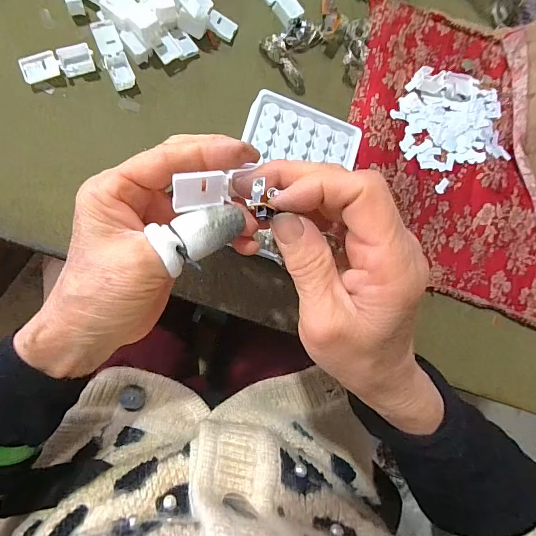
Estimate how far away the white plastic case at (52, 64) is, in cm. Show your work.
Edge pixels: (21, 73), (93, 56)
Real size ≈ 6.1 cm
Size in pixels = sqrt((93 - 21)^2 + (73 - 56)^2) = 74 px
Focal length ≈ 360 px
Depth = focal length * real size / size in pixels = 360 * 6.1 / 74 = 29.7 cm
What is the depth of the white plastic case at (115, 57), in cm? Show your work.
Edge pixels: (99, 21), (127, 91)
Real size ≈ 6.4 cm
Size in pixels = sqrt((127 - 99)^2 + (91 - 21)^2) = 75 px
Depth = focal length * real size / size in pixels = 360 * 6.4 / 75 = 30.7 cm
